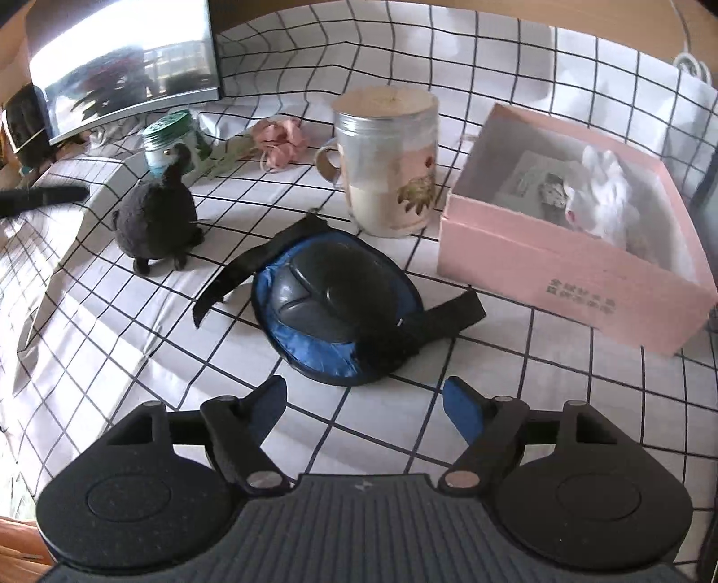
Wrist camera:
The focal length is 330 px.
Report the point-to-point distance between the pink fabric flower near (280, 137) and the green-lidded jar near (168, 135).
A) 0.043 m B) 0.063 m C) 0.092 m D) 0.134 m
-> D)
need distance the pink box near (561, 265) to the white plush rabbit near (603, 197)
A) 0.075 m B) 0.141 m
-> A)
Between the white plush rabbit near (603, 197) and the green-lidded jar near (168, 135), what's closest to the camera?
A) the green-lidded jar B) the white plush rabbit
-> B)
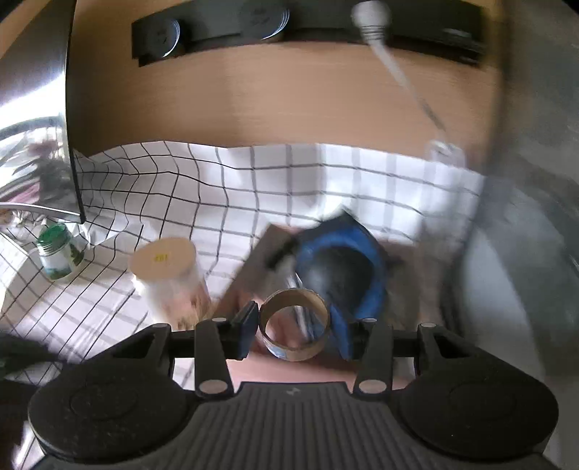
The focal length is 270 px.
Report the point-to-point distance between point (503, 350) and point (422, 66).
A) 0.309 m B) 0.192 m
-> A)
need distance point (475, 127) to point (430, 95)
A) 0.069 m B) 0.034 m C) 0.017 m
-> A)
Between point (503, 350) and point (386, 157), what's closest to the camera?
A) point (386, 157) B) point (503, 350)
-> B)
